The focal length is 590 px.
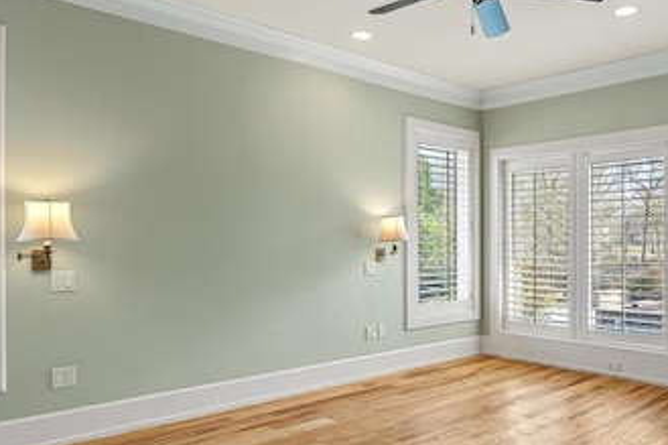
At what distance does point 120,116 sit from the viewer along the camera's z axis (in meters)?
4.28

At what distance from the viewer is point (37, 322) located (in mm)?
3929

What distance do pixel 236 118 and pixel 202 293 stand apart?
4.42 feet

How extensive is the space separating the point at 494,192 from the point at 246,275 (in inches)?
116

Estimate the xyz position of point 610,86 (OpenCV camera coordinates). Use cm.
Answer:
(260, -129, 519)

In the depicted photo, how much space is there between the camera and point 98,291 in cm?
414

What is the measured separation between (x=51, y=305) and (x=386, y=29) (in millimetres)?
2974

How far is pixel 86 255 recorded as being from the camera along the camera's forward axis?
4.12 metres

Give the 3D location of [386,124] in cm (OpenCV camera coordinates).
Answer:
(53, -92, 563)

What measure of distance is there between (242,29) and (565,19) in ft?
7.95

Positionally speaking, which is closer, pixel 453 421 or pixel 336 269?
pixel 453 421

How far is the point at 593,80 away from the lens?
5291 mm

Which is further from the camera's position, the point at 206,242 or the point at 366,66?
the point at 366,66

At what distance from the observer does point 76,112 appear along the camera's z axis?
4.12 metres

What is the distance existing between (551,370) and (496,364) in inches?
22.6

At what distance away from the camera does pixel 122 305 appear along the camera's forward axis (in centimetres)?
422

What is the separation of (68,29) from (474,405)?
3.74 metres

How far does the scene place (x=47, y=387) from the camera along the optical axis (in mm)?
3940

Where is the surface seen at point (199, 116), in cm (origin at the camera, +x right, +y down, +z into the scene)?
(-93, -76, 459)

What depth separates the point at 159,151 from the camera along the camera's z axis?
14.5 ft

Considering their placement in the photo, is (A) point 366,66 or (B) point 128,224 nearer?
(B) point 128,224
